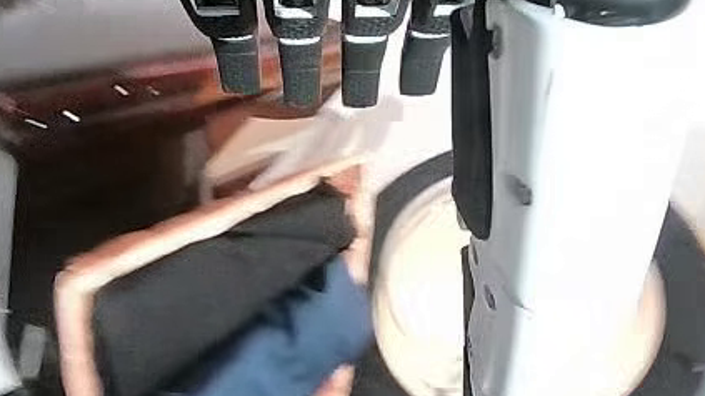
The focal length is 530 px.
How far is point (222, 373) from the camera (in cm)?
35.9
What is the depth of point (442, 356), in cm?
53.4
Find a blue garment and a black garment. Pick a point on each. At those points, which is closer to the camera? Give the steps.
Blue garment: at (310, 331), depth ≈ 40.4 cm
Black garment: at (177, 306), depth ≈ 33.9 cm
Comparison: 33.9 < 40.4
Closer to the camera: black garment
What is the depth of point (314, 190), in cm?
41.0
